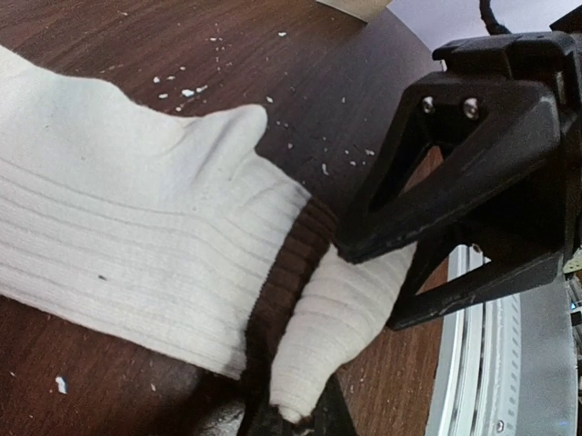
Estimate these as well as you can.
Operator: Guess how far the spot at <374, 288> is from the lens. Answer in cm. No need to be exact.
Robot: 9 cm
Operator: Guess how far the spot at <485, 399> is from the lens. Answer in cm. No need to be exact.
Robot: 16 cm
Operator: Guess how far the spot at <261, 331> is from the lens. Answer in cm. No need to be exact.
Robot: 10 cm
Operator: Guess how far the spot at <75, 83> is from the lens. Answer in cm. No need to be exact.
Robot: 8 cm
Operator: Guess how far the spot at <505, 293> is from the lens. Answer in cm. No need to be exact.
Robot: 10 cm
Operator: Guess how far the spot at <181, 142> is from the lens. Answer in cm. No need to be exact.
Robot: 10 cm
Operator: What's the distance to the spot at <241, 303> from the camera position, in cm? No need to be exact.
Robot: 10 cm
